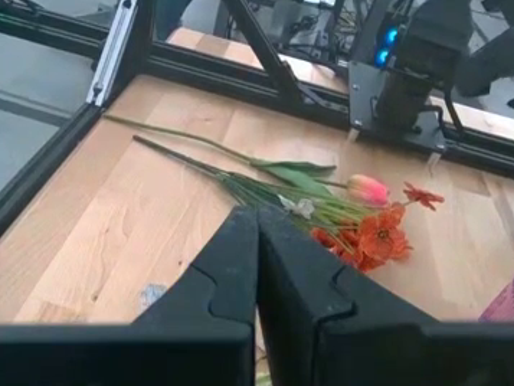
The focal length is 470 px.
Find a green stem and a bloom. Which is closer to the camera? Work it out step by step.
Green stem: pixel (239, 156), depth ≈ 52.7 cm
Bloom: pixel (367, 190), depth ≈ 47.8 cm
Comparison: 47.8 < 52.7
Closer: bloom
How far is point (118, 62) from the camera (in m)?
0.573
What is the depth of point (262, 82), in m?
0.633
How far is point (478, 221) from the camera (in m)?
0.515
